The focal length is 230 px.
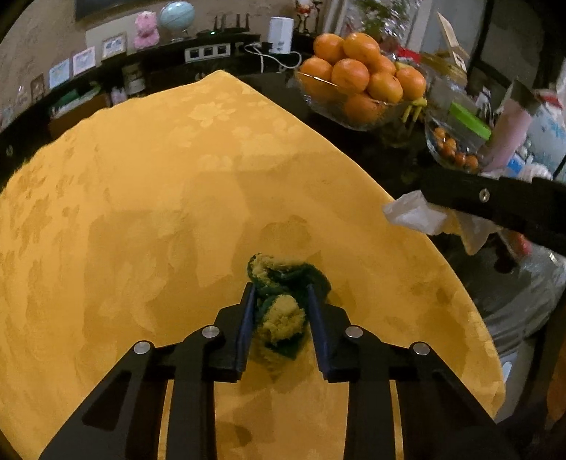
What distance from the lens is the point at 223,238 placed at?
15.5 centimetres

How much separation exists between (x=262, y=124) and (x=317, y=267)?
0.19m

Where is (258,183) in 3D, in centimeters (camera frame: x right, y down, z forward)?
(-2.1, -4.0, 19.1)

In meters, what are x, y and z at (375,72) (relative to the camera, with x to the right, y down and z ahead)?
(0.115, -0.196, 0.214)

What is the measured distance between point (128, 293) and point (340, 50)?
1.097 ft

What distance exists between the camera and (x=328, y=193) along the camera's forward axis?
7.48 inches

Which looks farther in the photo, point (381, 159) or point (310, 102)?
point (310, 102)

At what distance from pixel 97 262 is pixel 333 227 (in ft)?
0.61

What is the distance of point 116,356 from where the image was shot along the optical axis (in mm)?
94

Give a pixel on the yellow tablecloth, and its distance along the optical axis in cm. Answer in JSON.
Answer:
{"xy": [151, 197], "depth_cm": 17.2}

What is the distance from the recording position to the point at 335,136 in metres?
0.27

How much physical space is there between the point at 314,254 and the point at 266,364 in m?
0.08

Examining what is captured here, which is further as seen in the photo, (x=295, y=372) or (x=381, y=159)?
(x=381, y=159)

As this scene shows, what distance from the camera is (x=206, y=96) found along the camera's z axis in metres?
0.31

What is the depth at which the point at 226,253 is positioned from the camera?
0.15 m

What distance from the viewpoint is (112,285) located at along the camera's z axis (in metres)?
0.12

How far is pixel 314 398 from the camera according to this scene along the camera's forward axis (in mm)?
98

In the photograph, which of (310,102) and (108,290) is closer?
(108,290)
